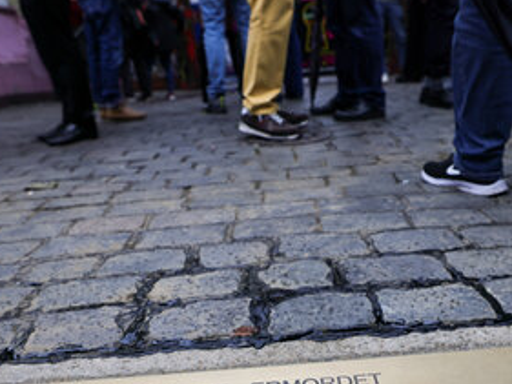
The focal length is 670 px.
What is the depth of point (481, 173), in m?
1.437
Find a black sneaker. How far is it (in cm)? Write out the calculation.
Position in the image: (460, 179)
Opposite edges: (421, 168), (507, 190)
Size in pixels = √((507 − 421)² + (190 − 168)²) = 89 px
True size ≈ 19.9 cm
Depth = focal length × true size / size in pixels = 670 × 19.9 / 89 = 149.8 cm
